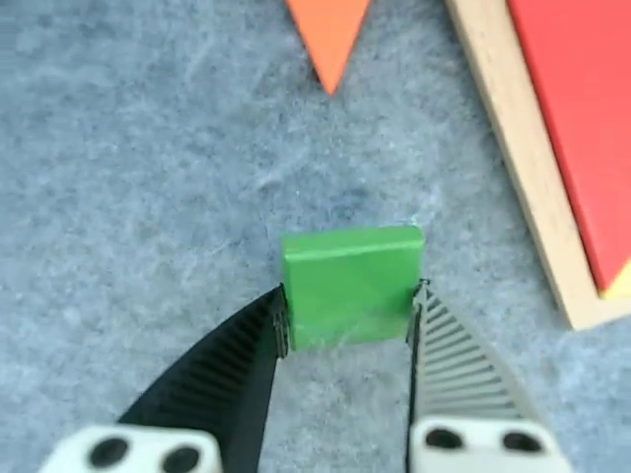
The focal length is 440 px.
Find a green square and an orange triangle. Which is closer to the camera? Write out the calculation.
Green square: pixel (352, 281), depth ≈ 11.9 cm
Orange triangle: pixel (327, 28), depth ≈ 9.8 cm
Depths: 9.8 < 11.9
Answer: orange triangle
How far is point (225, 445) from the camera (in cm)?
7.7
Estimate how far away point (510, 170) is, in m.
0.12
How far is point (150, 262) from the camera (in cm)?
13.9
